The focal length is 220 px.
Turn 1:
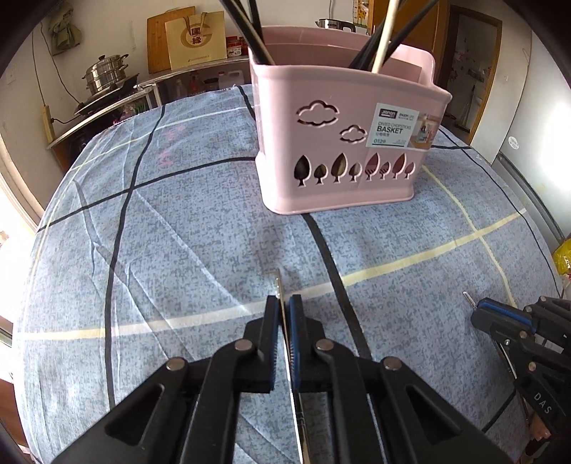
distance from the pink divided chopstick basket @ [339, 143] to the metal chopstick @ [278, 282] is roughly 9.8 cm
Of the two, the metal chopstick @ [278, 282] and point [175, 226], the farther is point [175, 226].
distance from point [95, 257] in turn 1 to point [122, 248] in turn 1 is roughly 3.5 cm
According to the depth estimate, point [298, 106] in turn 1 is 10.5 cm from the camera.
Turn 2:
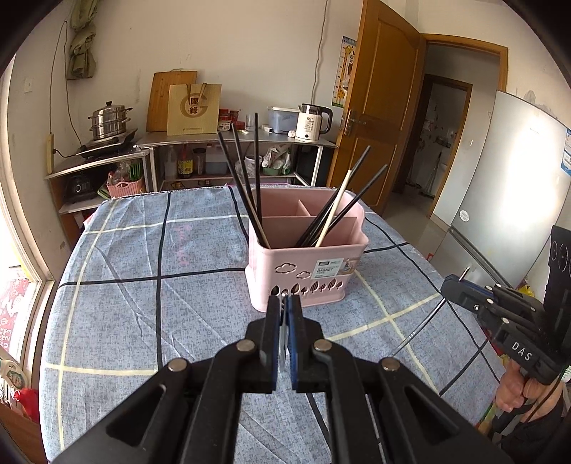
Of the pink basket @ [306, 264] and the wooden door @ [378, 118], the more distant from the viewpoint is the wooden door.
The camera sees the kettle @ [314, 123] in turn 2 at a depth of 114.3 cm.
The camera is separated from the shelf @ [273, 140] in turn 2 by 114.7 cm.
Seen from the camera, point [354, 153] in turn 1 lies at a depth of 13.8 cm.
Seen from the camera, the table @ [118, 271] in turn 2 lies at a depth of 29.3 cm.
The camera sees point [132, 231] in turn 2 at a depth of 37.8 cm.
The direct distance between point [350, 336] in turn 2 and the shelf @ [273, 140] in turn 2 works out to 113.8 cm.
